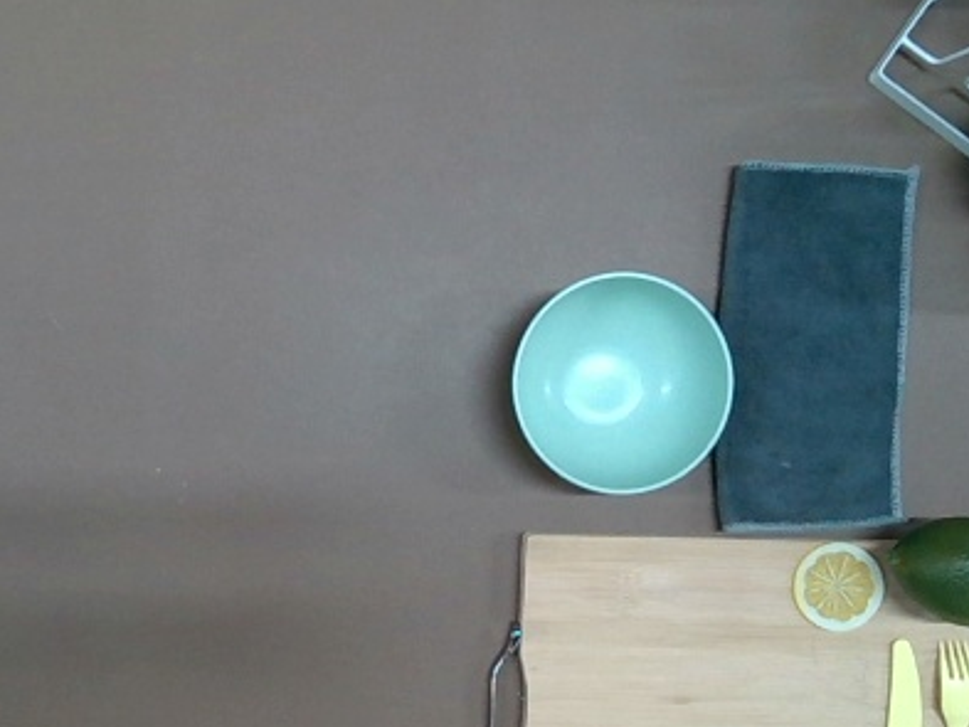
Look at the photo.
<question>For the cutting board at pixel (674, 661) to be kept by the crop, which half of the frame should be trimmed off, left or right?</question>
<answer>Left</answer>
<question>If air were blown at the cutting board at pixel (674, 661) from the photo's middle outward, which way would the cutting board at pixel (674, 661) be pushed, right or left?</question>
<answer>Right</answer>
